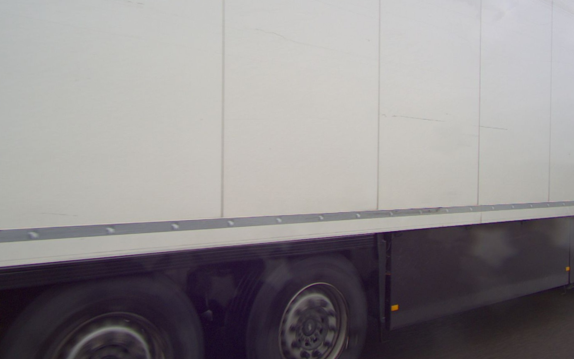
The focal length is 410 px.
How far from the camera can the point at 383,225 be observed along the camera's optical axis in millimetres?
2913

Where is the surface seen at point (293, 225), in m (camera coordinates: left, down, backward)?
(-0.04, 0.27, -2.46)

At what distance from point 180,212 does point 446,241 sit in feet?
8.05

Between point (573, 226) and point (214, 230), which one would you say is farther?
point (573, 226)

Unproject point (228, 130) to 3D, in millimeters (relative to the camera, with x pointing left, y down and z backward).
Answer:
(321, -253, -2192)

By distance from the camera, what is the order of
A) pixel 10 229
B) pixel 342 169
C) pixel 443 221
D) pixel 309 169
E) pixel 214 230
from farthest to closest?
pixel 443 221
pixel 342 169
pixel 309 169
pixel 214 230
pixel 10 229

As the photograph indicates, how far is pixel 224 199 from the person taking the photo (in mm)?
2234

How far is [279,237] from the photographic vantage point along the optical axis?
246 cm

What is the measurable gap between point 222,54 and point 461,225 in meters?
2.36

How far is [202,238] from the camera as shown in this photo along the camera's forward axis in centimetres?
212

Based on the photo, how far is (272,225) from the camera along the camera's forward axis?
2.36 metres

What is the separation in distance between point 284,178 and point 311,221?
323 millimetres

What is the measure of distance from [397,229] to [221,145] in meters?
1.56

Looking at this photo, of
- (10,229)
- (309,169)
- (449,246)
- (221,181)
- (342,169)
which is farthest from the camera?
(449,246)

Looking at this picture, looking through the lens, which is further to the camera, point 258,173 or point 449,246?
point 449,246

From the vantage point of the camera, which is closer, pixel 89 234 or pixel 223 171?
pixel 89 234

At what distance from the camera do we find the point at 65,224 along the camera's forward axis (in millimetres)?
1744

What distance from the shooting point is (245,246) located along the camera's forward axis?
228cm

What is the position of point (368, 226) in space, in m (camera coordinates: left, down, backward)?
(-0.56, 0.31, -2.87)

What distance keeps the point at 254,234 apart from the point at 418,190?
1.52 meters

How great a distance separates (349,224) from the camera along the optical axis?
275 centimetres

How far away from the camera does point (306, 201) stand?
97.0 inches

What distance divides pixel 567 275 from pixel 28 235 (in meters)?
4.87
